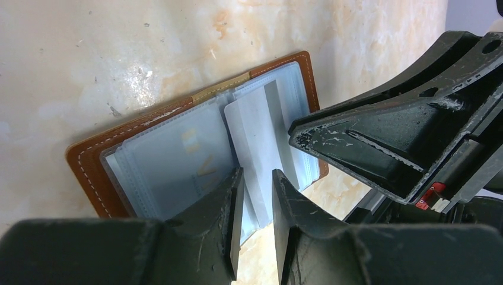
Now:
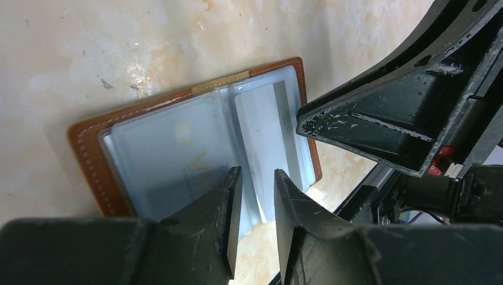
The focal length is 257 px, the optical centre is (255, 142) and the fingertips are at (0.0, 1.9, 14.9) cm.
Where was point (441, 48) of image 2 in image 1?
[449, 83]
